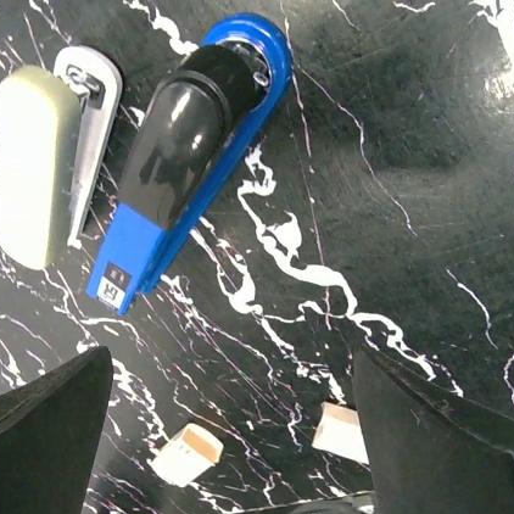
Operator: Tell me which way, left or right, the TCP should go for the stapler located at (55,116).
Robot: Left.
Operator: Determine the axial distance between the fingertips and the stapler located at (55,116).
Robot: 0.082 m.
